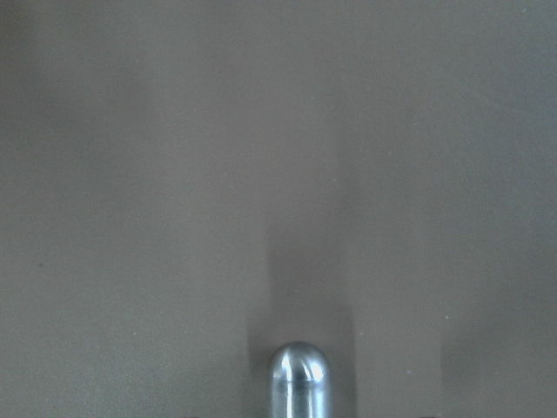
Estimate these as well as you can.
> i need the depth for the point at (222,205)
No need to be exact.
approx. 0.16 metres
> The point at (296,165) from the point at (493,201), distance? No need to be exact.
approx. 0.08 metres
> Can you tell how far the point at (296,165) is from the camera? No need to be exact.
approx. 0.16 metres
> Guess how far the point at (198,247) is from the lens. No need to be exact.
approx. 0.16 metres
